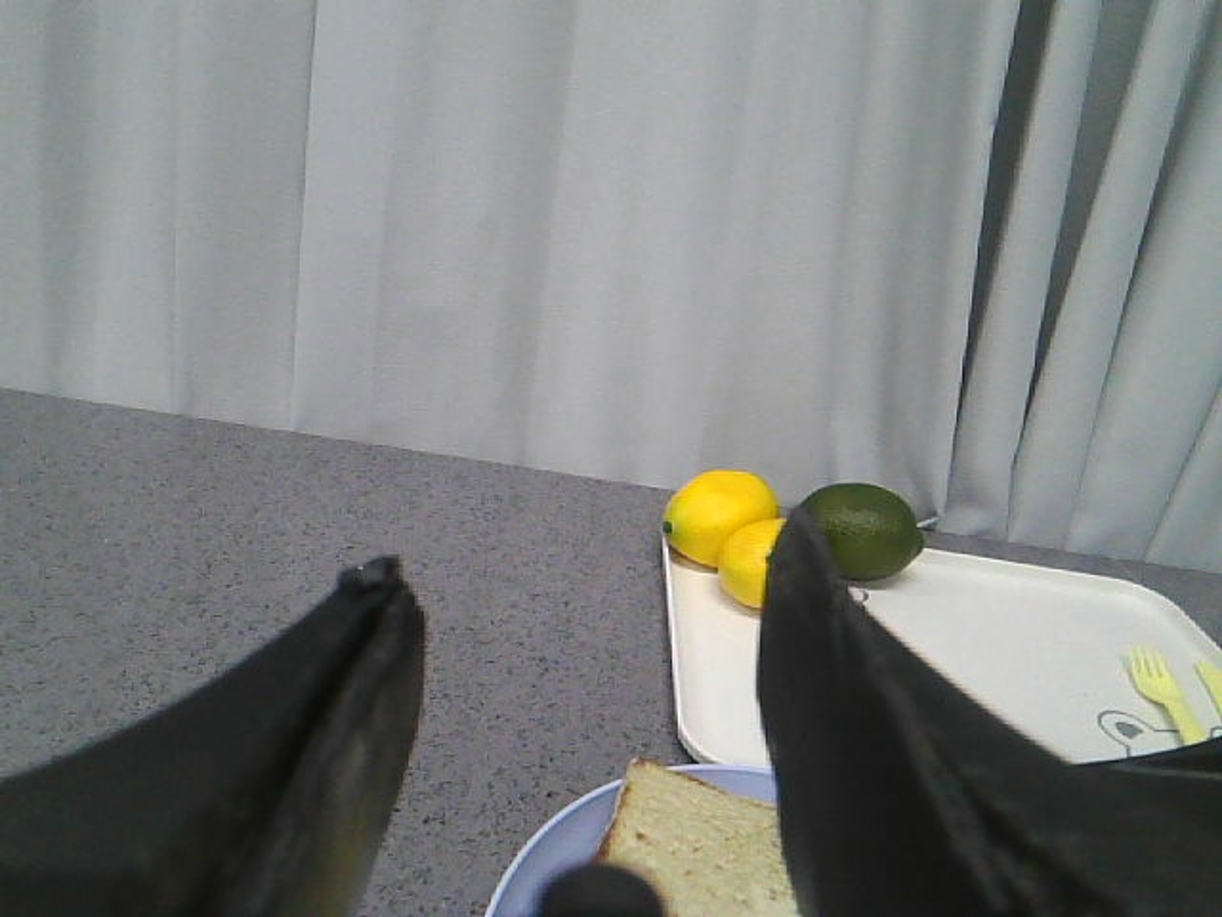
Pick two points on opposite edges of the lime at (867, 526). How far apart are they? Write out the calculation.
Physical size ~ 7.0 cm
Edges: (843, 484), (894, 573)
Size in pixels = sqrt((894 - 843)**2 + (573 - 484)**2) = 103 px
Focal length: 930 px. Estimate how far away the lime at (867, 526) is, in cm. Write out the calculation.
Depth = focal length * physical size / size in pixels = 930 * 7.0 / 103 = 63.2 cm
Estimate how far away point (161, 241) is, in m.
0.697
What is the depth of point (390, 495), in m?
0.682
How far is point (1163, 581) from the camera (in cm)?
76.3
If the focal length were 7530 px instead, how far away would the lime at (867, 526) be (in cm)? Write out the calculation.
Depth = focal length * physical size / size in pixels = 7530 * 7.0 / 103 = 511.7 cm
